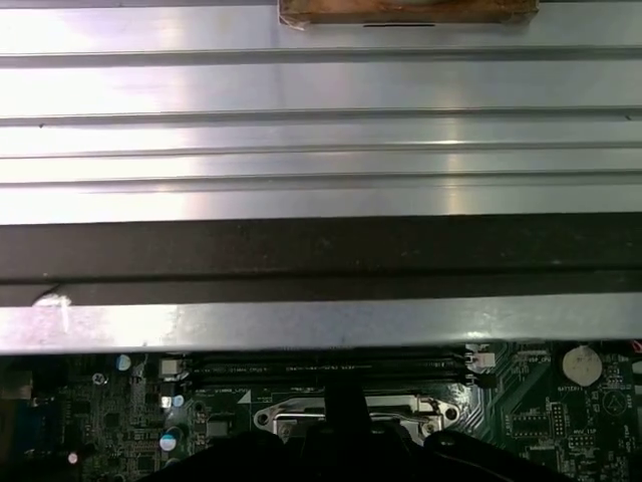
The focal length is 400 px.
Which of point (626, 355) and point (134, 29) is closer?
point (626, 355)

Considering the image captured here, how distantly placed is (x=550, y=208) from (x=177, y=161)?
223 millimetres

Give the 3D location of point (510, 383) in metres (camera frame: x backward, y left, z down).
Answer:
(-0.201, -0.096, 0.070)

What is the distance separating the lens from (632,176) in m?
0.240

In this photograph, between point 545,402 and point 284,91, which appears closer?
point 545,402

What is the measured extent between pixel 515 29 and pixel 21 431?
34.9 cm

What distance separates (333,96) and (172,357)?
170 mm

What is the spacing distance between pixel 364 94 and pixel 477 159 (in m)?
0.078

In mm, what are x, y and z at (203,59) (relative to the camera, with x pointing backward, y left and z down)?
(-238, 72, -112)

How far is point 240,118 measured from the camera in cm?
23.6

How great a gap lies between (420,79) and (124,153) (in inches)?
7.22

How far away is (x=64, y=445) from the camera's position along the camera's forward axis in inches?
7.64

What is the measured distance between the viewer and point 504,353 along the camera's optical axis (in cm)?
20.2

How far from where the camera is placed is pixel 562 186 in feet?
0.780

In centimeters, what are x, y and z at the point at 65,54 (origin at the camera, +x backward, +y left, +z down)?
(-23.8, 15.5, -11.6)

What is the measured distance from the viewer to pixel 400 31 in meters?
0.242

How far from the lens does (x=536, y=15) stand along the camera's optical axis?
24.5 cm

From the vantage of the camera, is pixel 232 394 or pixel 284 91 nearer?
pixel 232 394

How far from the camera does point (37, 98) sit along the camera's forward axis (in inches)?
9.29

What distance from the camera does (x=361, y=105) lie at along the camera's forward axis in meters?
0.238

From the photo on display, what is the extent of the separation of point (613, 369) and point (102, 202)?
0.296m
